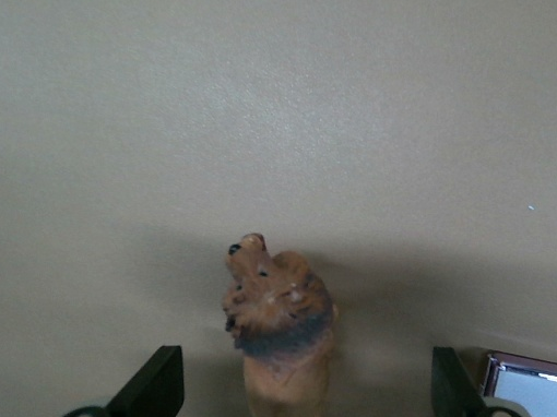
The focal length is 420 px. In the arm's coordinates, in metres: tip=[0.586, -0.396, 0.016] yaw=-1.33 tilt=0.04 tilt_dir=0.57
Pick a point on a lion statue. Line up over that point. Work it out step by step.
Lion statue: pixel (280, 349)
Where the gripper would land: (308, 356)
Gap right in the picture ~ -0.008 m
Gap up in the picture ~ 0.014 m
Picture right, in the arm's axes = (cos(yaw), sin(yaw)) = (cos(-1.33), sin(-1.33)) = (0.238, -0.971)
Picture up, in the arm's axes = (-sin(yaw), cos(yaw)) = (0.971, 0.238)
Move = gap right * picture right + gap up * picture up = -0.008 * (0.238, -0.971) + 0.014 * (0.971, 0.238) = (0.012, 0.011) m
Goal = tip + move = (0.586, -0.396) + (0.012, 0.011) = (0.598, -0.385) m
Length of the move = sqrt(0.012**2 + 0.011**2) = 0.016 m
Lined up already (within 0.02 m)? 0.016 < 0.02, so yes
